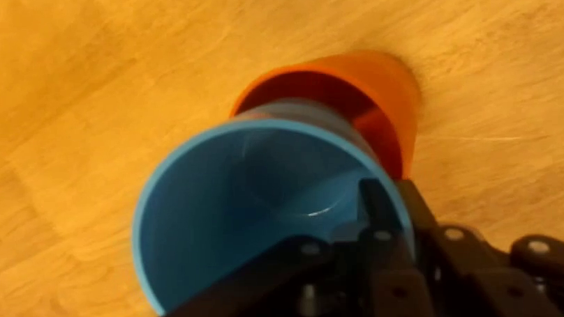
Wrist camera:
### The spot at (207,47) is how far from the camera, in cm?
29.6 cm.

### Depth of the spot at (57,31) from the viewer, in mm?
332 mm.

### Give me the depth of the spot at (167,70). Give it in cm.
31.1 cm.

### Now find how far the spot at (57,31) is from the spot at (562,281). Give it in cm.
32.1 cm.

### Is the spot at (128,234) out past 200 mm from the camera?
Yes.

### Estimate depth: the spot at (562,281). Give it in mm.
110 mm.

